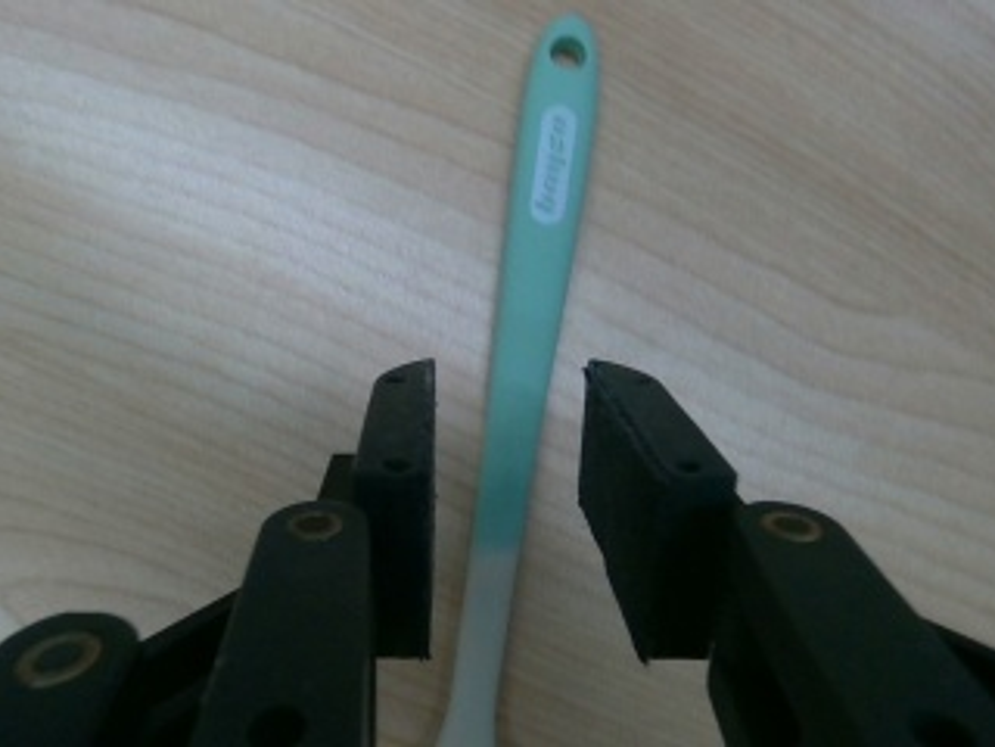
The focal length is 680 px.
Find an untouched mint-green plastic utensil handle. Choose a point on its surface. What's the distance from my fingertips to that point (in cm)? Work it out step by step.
Where the fingertips would meet: pixel (506, 412), depth ≈ 11.2 cm
Untouched mint-green plastic utensil handle: pixel (536, 263), depth ≈ 13.8 cm
Ahead = object depth - fingertip depth = 13.8 - 11.2 = 2.6 cm
Right of the fingertips ≈ 0.8 cm
Down from the fingertips ≈ -2.9 cm
Total distance = √(ahead² + right² + down²) = √(2.6² + 0.8² + (-2.9)²) = 4.0 cm
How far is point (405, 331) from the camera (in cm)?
14.1
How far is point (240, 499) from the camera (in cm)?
13.7
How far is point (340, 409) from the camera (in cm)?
13.9
